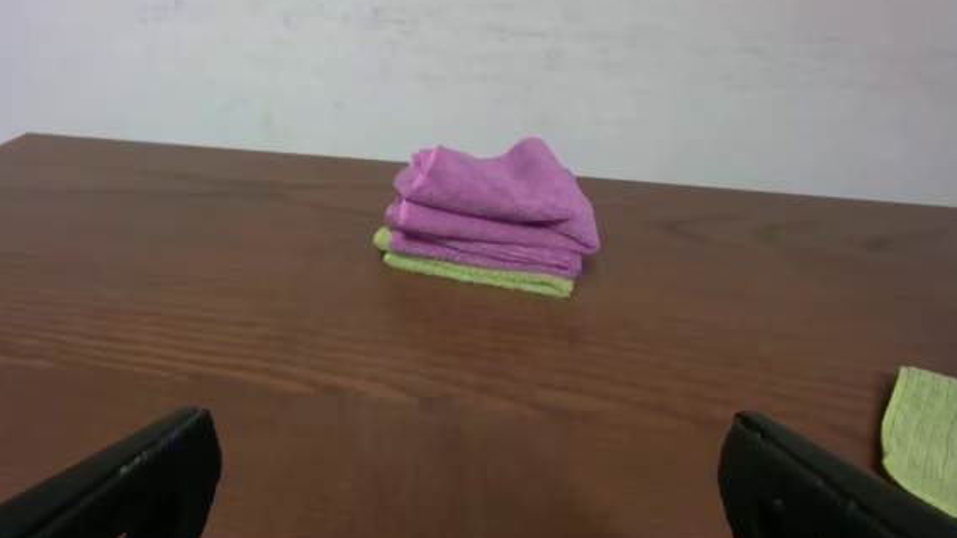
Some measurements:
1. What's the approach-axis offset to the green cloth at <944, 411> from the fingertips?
~0.180 m
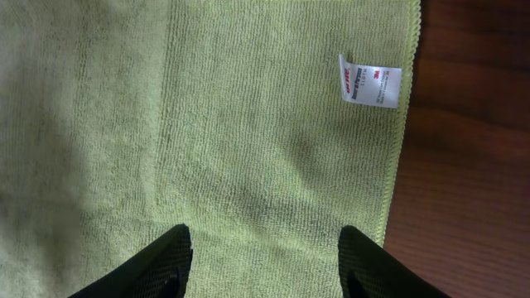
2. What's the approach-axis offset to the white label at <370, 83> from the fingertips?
~0.080 m
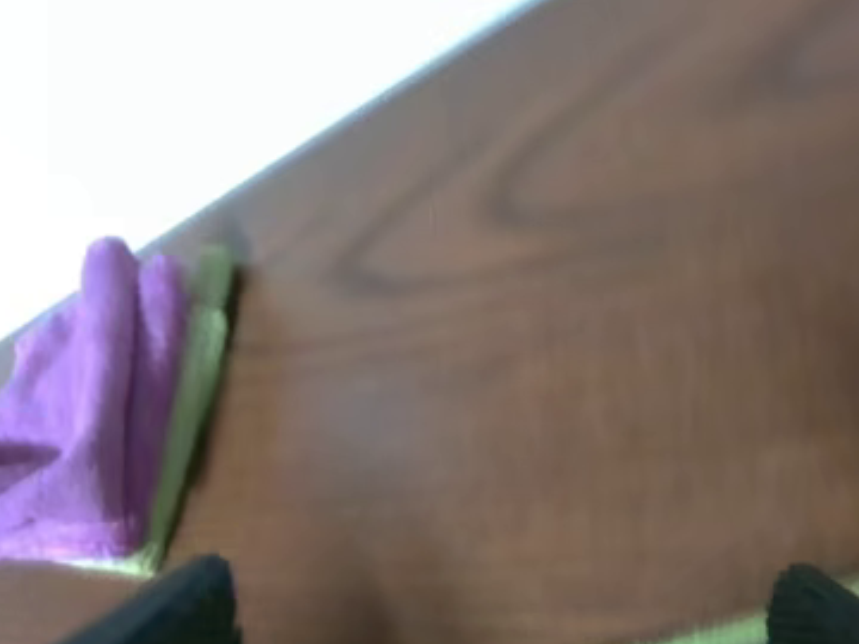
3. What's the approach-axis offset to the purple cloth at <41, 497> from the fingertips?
~0.198 m
